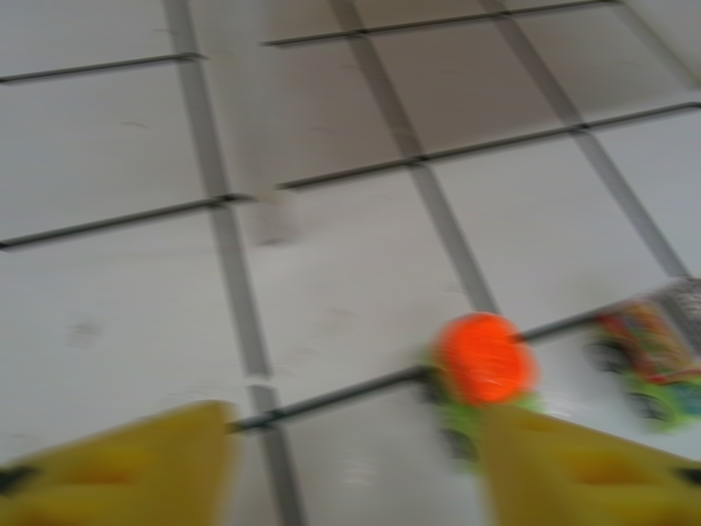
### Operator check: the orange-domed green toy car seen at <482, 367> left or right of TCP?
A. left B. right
B. right

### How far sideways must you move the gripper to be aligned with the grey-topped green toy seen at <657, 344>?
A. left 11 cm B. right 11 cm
B. right 11 cm

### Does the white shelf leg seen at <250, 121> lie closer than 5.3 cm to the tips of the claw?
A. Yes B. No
B. No

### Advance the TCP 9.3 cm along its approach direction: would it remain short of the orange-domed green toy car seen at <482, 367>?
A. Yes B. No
B. No

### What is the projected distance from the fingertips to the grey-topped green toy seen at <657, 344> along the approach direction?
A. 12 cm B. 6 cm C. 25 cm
B. 6 cm

